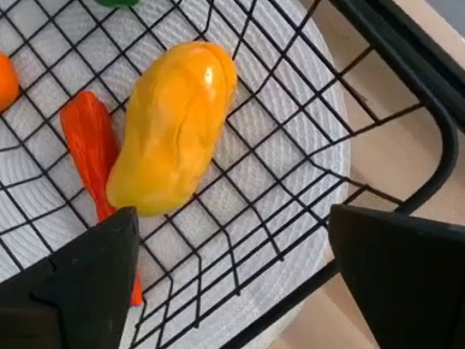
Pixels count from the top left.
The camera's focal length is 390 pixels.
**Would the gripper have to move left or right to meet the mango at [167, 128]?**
Left

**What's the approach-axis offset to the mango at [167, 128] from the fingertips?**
4.8 in

